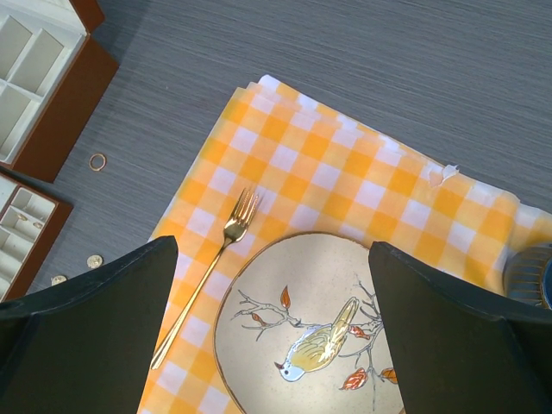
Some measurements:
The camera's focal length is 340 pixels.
Prompt: Measuring sideways from the wooden jewelry box at (70, 68), which edge of the frame, left or right, could a ruler reach only in the longest distance?
Response: Right.

Prompt: Where, left or right, would the wooden jewelry box at (70, 68) be in a left-right mirrored copy of the picture?
Response: Right.

